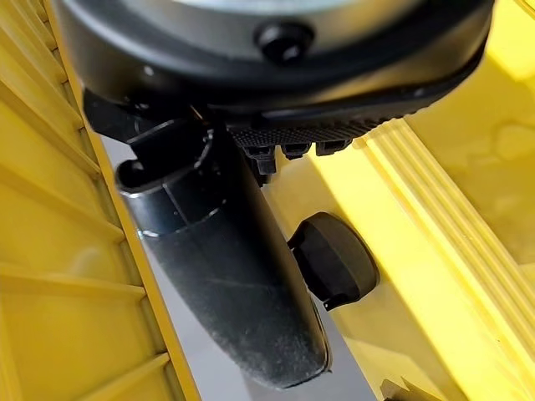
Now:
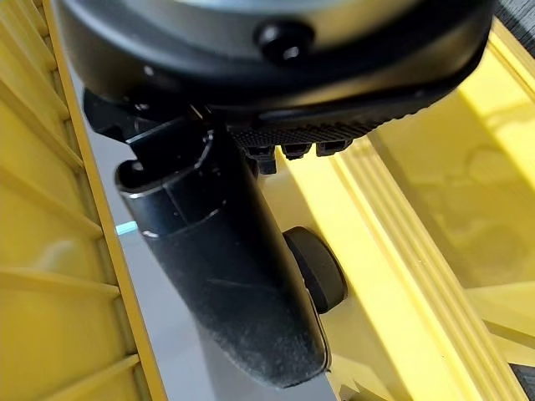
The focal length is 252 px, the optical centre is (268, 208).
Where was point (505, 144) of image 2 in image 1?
out of view
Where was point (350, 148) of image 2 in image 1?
hidden
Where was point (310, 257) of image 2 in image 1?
[337, 243]
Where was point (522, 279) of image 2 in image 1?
out of view
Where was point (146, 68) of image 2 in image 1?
on the gripper
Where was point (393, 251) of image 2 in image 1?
[432, 227]
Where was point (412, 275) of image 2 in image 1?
[457, 252]
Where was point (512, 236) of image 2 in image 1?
out of view
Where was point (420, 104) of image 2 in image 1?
on the gripper
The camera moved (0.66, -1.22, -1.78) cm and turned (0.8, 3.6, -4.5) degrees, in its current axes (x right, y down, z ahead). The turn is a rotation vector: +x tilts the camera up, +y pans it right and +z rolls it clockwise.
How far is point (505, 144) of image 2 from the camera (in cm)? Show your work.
In image 1: out of view, so can't triangulate
Depth ~ 46.8 cm
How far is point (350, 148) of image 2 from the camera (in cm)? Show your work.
In image 1: hidden, so can't triangulate
Depth ~ 30.2 cm
